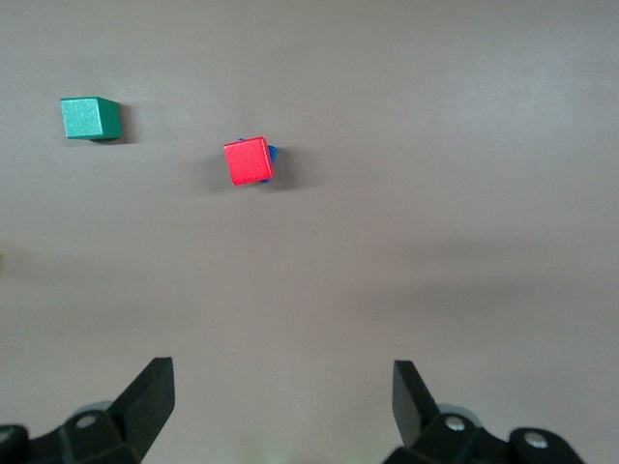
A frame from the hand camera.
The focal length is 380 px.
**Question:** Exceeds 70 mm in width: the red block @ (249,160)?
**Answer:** no

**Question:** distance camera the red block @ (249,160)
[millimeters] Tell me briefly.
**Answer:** About 450 mm from the camera.

